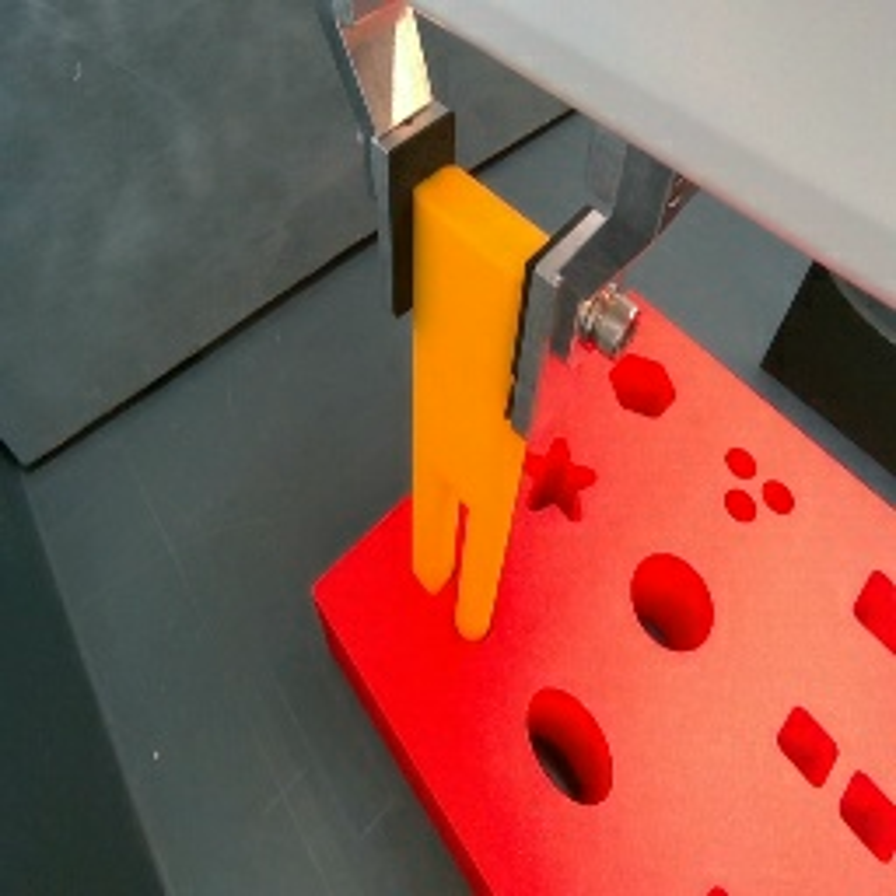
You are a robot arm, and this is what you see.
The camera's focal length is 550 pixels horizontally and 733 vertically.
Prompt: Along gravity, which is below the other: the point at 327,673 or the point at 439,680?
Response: The point at 327,673

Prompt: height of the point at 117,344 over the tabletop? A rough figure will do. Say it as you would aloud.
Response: One inch

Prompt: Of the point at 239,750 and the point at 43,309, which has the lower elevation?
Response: The point at 239,750

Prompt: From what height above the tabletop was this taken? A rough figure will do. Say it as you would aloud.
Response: Eleven inches

